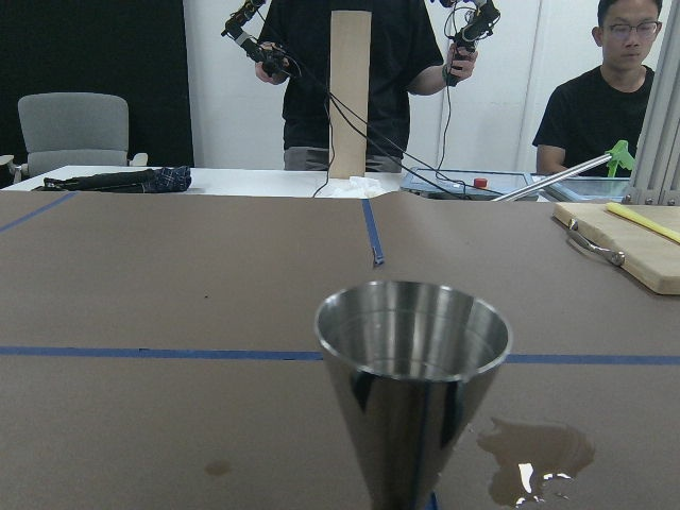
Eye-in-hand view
Which is nearer to the camera, would you say: point (339, 443) or point (508, 97)?
A. point (339, 443)
B. point (508, 97)

A

Point (663, 203) is how far from the camera?
A. 53.7 in
B. 12.7 in
C. 26.1 in
D. 6.2 in

C

What's the depth of point (38, 488) in this frame?
A. 8.5 in
B. 5.1 in

A

depth of point (64, 239)
A. 20.1 in
B. 9.4 in
C. 42.9 in

A

I want the one farther from the camera, point (336, 317) or point (118, 332).
A. point (118, 332)
B. point (336, 317)

A

